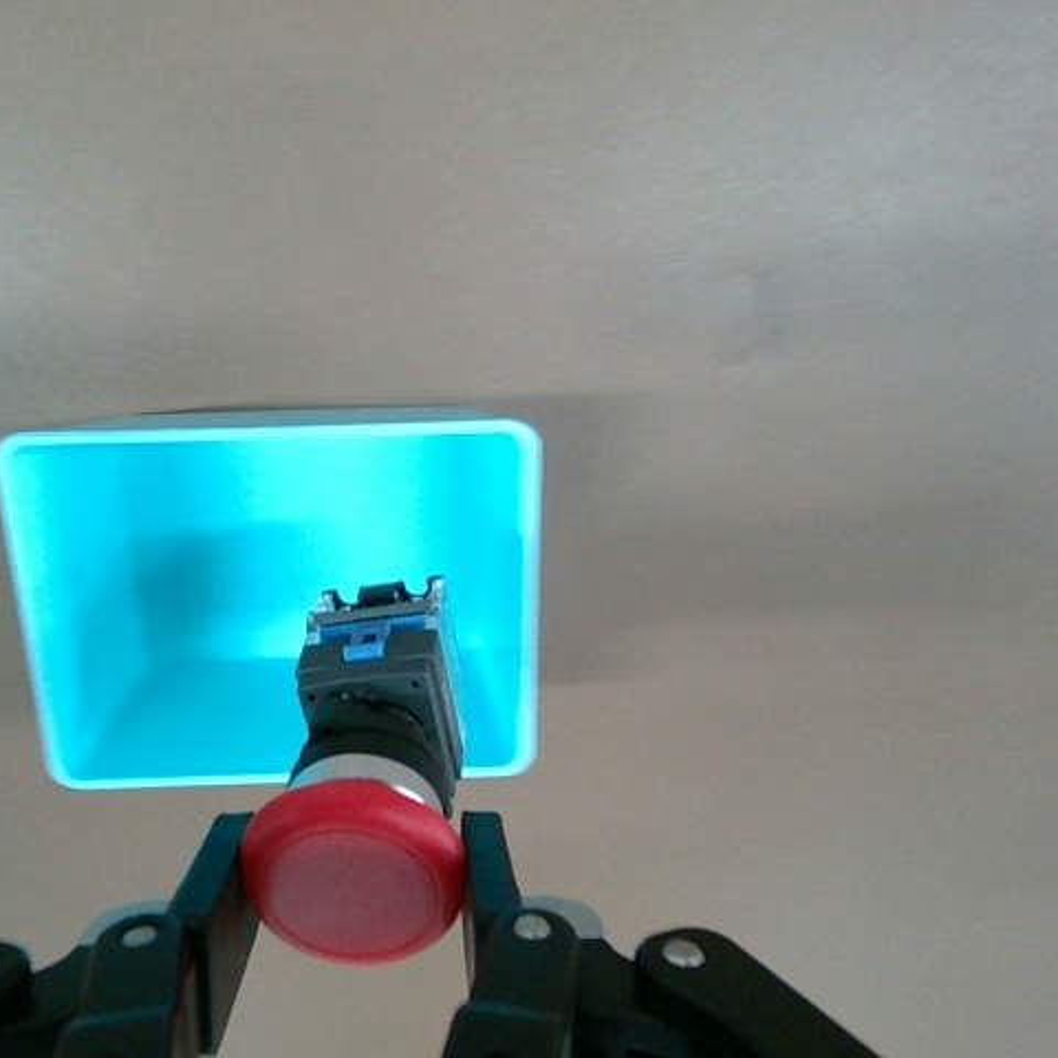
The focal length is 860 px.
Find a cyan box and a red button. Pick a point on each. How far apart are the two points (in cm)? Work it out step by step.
Cyan box: at (177, 541), depth ≈ 30.3 cm
Red button: at (353, 869), depth ≈ 13.3 cm
Offset in the image plane ≈ 9.0 cm
Depth offset = 30.3 - 13.3 = 17.0 cm
Straight-line distance = √(offset in the image plane² + depth offset²) = √(9.0² + 17.0²) = 19.2 cm
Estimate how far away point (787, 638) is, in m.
0.322
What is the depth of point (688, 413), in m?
0.295
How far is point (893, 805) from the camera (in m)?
0.346
